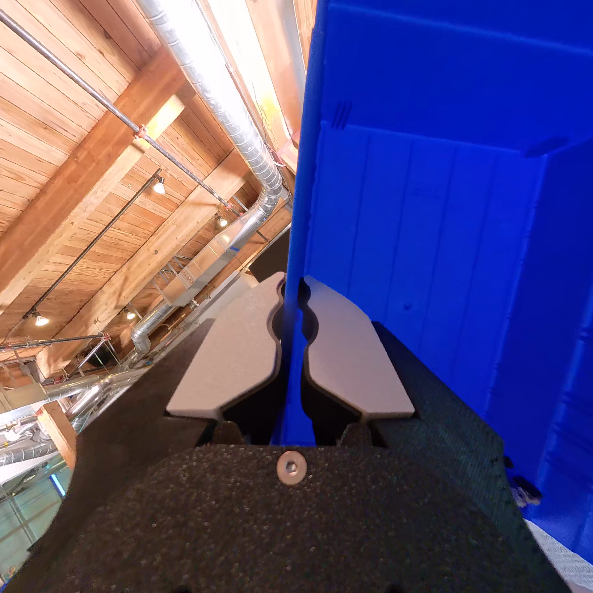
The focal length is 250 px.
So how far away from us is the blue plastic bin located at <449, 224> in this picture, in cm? Its depth is about 19.5 cm.
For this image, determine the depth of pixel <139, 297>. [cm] 420.7 cm, roughly.
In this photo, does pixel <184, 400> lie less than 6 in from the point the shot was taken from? Yes
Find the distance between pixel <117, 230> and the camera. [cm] It's 294.3 cm away.
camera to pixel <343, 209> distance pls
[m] Somewhere near 0.188 m.
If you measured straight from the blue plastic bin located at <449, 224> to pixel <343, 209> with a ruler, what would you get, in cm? Close to 8.6 cm.
